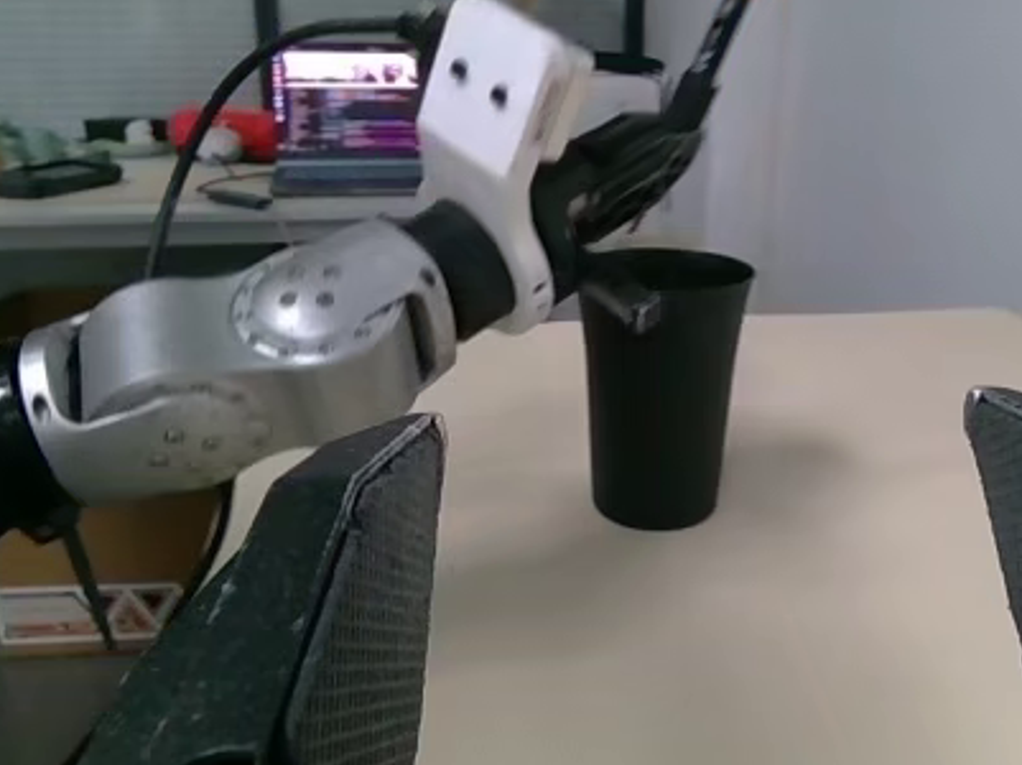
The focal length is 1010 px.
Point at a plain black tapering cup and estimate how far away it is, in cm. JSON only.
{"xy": [666, 396], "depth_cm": 41.9}
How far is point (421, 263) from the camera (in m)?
0.32
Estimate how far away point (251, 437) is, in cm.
31.1
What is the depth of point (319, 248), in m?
0.32
